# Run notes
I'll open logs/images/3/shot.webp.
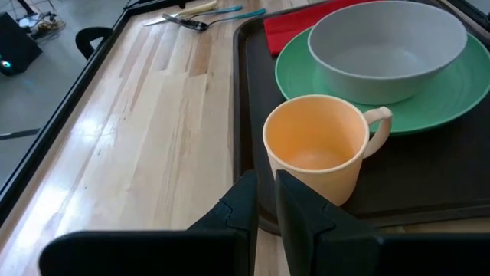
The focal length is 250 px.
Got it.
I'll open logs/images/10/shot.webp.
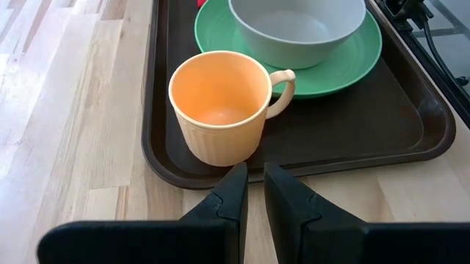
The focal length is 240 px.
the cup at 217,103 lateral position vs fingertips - left by 3.2 cm
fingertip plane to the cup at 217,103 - 15.6 cm
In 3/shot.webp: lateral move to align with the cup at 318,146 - right by 6.5 cm
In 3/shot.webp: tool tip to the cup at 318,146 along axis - 15.0 cm
